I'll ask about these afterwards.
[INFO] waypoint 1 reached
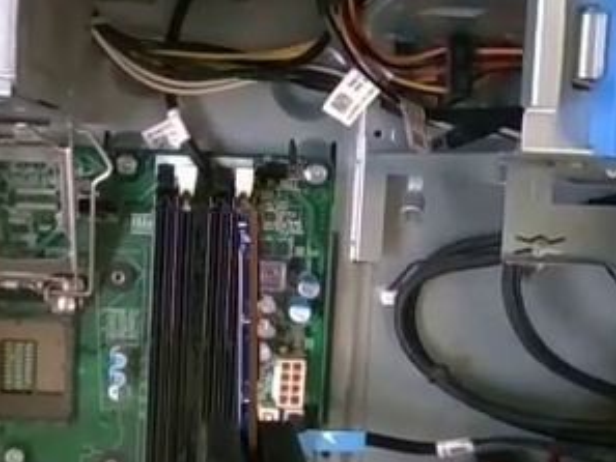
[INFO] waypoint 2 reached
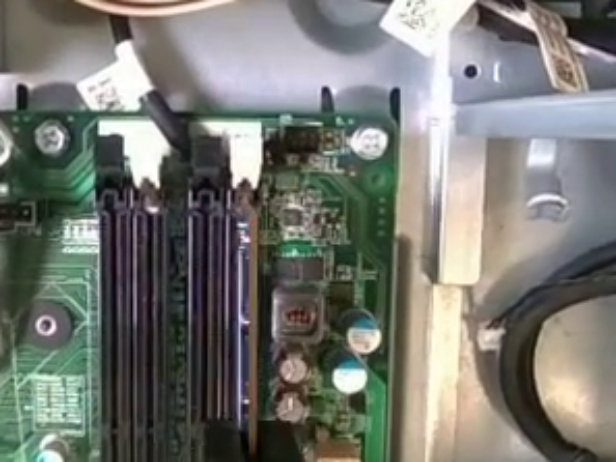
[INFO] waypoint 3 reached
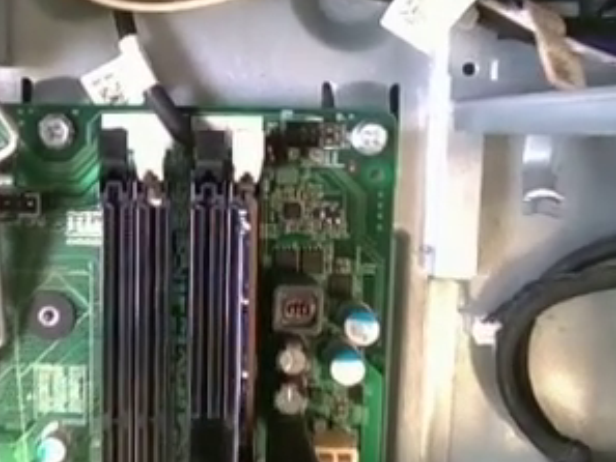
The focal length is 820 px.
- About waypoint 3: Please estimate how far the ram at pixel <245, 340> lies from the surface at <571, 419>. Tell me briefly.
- Roughly 3.8 inches in a straight line.
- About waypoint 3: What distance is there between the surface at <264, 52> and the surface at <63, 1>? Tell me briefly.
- 1.9 inches
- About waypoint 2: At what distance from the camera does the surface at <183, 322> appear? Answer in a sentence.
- The depth is 7.2 inches.
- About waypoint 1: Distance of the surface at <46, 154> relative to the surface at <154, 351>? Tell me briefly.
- Looks like 3.3 inches.
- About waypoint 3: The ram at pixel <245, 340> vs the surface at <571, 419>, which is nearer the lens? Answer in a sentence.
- It looks like the ram at pixel <245, 340> is nearer.
